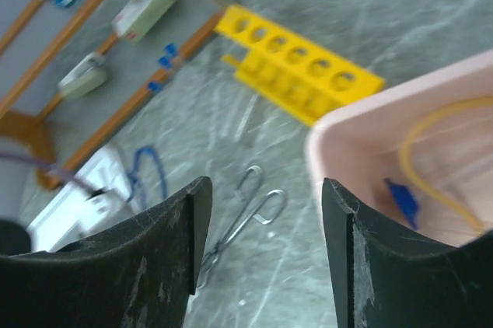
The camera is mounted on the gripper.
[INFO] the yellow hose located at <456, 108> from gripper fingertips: 195 mm
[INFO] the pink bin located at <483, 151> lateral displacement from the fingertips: Right by 208 mm
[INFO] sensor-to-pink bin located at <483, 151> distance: 335 mm
